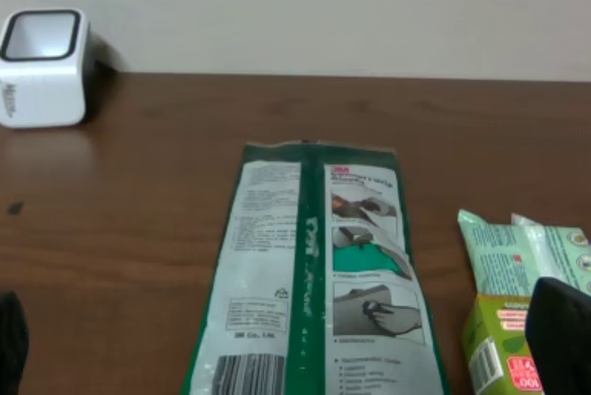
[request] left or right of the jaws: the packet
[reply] Right.
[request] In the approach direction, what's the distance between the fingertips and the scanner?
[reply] 38.8 cm.
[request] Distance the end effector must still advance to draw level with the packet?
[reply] 17.3 cm.
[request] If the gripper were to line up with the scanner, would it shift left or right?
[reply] Left.
